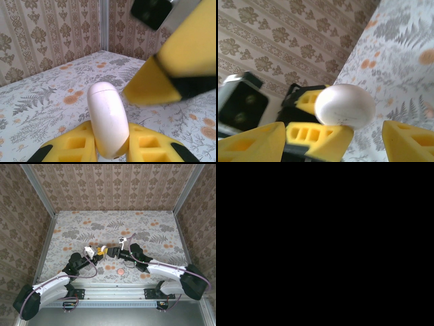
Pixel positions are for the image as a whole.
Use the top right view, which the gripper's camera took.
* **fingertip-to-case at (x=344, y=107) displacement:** 0.3 inches right, then 0.3 inches up, then 0.5 inches forward
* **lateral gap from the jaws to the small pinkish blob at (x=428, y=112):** 7.0 inches right
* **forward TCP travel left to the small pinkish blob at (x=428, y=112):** 5.4 inches
